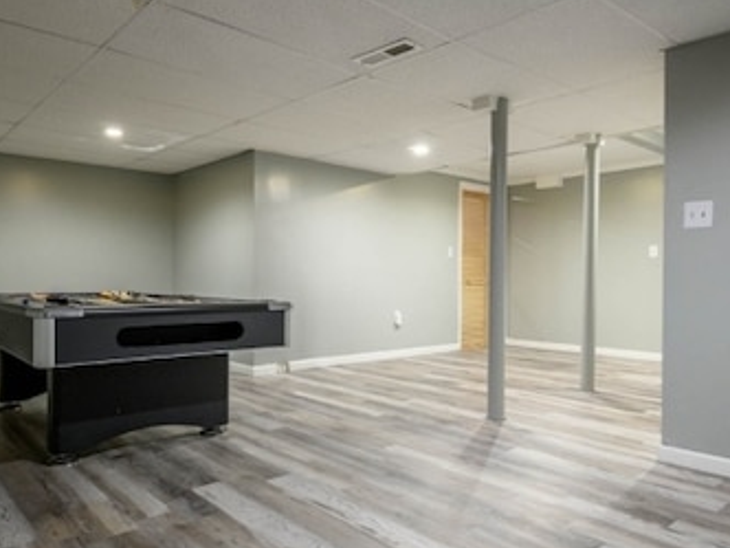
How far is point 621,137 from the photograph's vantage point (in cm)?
488

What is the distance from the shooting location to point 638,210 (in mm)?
6539

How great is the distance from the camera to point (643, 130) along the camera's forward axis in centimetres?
470

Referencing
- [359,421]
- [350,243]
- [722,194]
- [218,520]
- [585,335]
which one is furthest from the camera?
[350,243]

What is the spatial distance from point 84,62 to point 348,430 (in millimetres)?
2574

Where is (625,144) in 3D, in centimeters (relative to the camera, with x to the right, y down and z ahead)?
(233, -118, 532)

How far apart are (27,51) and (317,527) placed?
2.73 m

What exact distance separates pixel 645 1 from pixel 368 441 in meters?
2.44

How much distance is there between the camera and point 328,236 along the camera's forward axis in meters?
5.66

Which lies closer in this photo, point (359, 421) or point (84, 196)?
point (359, 421)

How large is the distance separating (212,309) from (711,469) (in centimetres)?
253

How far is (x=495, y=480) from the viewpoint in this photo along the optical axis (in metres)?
2.51

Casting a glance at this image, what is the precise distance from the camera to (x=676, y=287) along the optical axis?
2.92m

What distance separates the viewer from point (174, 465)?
8.27 feet

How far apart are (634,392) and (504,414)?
156cm

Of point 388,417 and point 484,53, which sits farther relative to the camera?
point 388,417

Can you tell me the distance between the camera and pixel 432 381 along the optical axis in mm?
4927

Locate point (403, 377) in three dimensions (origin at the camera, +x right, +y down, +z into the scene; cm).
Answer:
(31, 97, 510)

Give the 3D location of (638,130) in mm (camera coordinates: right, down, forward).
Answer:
(2132, -1130, 4638)

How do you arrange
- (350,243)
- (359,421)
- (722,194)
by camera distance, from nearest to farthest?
(722,194) < (359,421) < (350,243)

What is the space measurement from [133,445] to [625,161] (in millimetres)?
5625

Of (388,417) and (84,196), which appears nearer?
(388,417)

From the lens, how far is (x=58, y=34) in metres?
2.52
